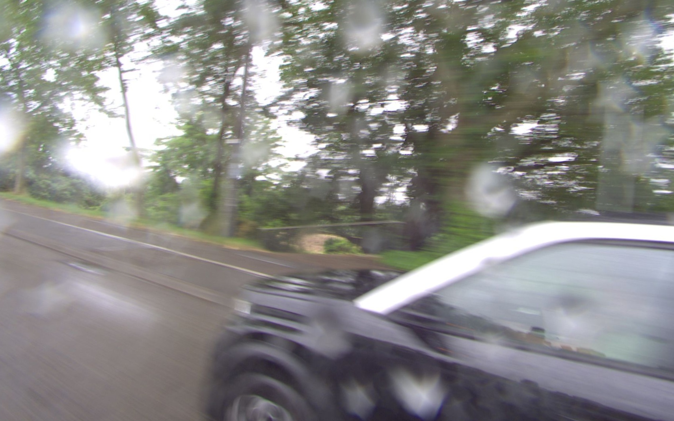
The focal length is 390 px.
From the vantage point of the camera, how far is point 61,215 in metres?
15.5

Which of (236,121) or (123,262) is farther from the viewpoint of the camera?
(236,121)

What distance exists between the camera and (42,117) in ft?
65.1

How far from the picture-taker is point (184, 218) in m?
23.5

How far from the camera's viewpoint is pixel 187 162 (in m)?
36.2

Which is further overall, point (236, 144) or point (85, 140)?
point (85, 140)

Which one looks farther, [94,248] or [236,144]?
[236,144]

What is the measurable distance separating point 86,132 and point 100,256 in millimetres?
17995

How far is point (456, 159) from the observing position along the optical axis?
334 inches

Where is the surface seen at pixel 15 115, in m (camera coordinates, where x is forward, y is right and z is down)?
(21.48, -17.11, -4.88)

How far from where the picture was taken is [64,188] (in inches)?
1526

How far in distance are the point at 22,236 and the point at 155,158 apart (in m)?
31.0

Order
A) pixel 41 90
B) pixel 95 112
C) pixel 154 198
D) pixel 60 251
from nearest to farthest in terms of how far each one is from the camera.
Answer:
pixel 60 251, pixel 41 90, pixel 95 112, pixel 154 198

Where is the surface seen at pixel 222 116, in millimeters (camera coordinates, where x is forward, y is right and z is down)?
(21983, -6366, -5007)

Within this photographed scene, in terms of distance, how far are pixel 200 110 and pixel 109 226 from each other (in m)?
10.8

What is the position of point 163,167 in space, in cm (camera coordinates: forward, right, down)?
(3716, -1619, -385)

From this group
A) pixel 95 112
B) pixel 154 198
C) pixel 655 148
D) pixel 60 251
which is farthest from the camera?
pixel 154 198

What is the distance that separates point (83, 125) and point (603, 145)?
80.8 feet

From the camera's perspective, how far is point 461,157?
8.45m

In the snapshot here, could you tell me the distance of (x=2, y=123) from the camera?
2185 centimetres

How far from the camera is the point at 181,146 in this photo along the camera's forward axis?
37257 millimetres

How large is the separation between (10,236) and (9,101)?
42.2ft

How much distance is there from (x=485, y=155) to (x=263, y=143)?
2955cm
